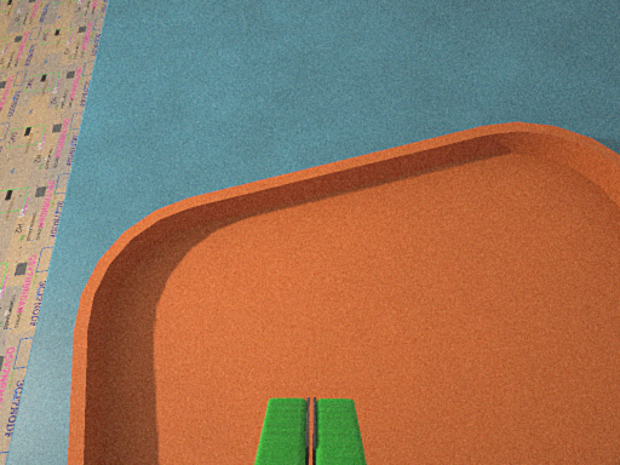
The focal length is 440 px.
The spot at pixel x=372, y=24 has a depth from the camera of 26.2 cm.
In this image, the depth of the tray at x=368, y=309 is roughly 17.4 cm.
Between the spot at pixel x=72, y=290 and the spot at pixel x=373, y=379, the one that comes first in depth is the spot at pixel x=373, y=379.
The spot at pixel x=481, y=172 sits 20.0 cm from the camera.
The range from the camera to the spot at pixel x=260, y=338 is 17.2 cm.
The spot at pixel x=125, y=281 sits 19.0 cm from the camera.
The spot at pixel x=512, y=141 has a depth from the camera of 19.6 cm.
